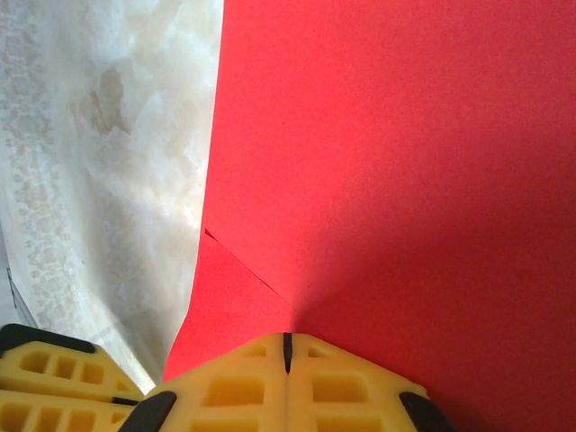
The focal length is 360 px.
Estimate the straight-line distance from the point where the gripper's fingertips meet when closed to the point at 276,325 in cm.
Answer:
0.9

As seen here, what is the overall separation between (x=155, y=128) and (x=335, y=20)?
84 mm

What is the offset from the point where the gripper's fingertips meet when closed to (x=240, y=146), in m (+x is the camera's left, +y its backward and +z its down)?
(0.014, -0.003, -0.055)

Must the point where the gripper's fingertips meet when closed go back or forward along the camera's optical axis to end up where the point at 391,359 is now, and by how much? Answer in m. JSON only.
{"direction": "back", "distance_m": 0.019}

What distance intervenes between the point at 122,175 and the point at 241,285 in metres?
0.089

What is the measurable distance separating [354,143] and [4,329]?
168mm

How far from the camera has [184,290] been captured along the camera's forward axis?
0.451 ft

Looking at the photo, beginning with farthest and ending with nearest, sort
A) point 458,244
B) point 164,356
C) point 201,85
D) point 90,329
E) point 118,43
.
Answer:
point 90,329 → point 164,356 → point 118,43 → point 201,85 → point 458,244

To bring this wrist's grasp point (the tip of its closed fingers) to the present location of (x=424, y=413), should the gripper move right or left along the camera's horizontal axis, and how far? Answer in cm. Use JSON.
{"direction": "right", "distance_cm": 2.1}

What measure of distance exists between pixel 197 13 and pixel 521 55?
0.278 feet

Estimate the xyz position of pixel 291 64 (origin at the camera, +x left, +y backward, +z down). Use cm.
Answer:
(-0.1, -7.9, -3.5)

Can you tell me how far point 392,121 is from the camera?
0.211 ft

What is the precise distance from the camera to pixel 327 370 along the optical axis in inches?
2.79

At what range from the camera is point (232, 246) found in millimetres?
108

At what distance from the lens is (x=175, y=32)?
0.355 ft

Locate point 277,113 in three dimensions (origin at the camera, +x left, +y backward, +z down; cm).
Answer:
(0.3, -8.4, -2.5)

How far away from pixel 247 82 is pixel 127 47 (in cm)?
7.4

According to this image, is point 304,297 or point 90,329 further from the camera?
point 90,329

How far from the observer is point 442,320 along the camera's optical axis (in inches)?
2.54

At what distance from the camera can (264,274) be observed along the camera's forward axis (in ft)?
0.327

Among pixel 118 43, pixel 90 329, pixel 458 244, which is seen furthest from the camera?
pixel 90 329

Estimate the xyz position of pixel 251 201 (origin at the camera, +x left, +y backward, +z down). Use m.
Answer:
(0.010, -0.098, -0.005)

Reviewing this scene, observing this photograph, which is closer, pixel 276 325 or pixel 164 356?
pixel 276 325

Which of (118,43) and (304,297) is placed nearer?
(304,297)

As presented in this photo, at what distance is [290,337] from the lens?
3.40 inches

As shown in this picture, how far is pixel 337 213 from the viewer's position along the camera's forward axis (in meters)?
0.077
